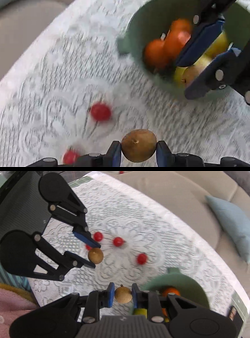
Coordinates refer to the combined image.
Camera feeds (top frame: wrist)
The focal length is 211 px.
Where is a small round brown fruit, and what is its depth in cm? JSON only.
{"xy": [139, 146], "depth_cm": 15.0}
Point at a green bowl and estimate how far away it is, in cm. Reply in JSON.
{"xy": [140, 26], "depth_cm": 30.5}
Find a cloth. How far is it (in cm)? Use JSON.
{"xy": [102, 157], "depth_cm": 12.0}
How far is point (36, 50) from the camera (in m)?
0.427
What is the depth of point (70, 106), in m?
0.340
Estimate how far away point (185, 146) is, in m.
0.276
